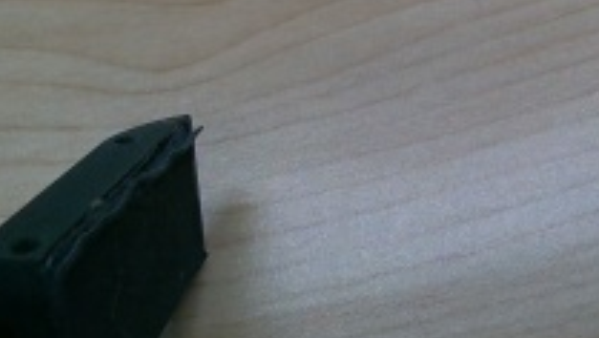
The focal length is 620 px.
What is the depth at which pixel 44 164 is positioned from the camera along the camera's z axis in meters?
0.119

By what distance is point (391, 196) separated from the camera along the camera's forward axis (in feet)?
0.344

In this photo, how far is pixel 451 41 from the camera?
0.374 feet

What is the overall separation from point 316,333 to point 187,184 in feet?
0.103

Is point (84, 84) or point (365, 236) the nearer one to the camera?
point (365, 236)

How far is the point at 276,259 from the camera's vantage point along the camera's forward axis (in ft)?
0.343

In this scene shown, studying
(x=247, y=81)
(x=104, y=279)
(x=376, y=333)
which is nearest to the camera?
(x=104, y=279)

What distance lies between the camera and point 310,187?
0.355 ft

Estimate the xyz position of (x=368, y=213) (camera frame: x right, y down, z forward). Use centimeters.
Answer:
(1.2, 0.7, 10.4)

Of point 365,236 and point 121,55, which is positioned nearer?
point 365,236

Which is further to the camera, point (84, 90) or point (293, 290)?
point (84, 90)

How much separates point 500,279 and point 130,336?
5.4cm

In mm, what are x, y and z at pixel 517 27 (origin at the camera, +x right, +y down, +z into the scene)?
(42, -27, 113)

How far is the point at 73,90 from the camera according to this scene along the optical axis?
0.407ft

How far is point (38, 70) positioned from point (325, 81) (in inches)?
2.17

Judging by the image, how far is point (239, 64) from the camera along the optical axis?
120 millimetres

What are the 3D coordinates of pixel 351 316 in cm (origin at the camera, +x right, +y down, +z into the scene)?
(0.8, 2.3, 9.9)

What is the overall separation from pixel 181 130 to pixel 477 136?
1.95 inches

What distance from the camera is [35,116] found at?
123mm

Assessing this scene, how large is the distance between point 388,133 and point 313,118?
0.045 feet

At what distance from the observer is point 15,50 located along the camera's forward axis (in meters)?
0.130

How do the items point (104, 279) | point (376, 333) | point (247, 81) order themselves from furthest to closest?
point (247, 81) → point (376, 333) → point (104, 279)

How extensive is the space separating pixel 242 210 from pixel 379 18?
0.147 ft
